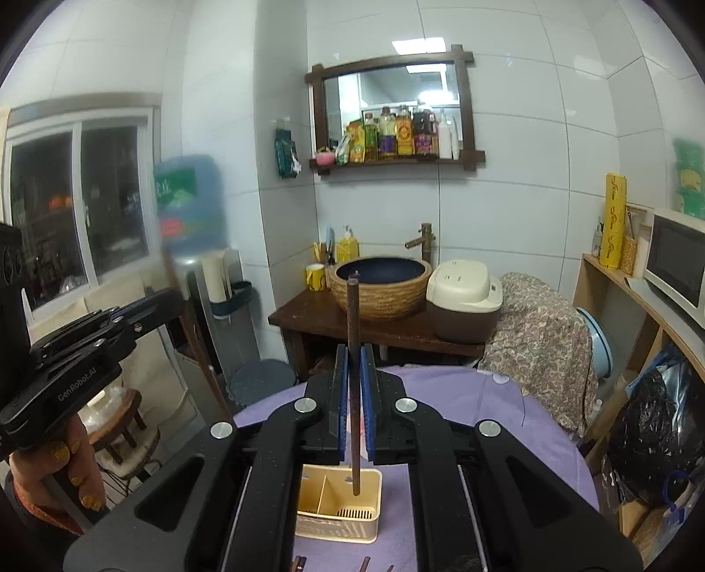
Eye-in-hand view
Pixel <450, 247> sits one thousand one hundred twenty-five millimetres from the camera.
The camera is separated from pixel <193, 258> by eight hundred ninety-seven millimetres.
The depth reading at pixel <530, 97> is seven hundred thirty-eight millimetres.
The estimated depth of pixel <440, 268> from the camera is eight hundred forty-four millimetres.
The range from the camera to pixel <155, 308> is one hundred thirty-one millimetres.
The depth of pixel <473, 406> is five hundred one millimetres.
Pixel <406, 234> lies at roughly one thousand one hundred seventy-seven millimetres from the camera.
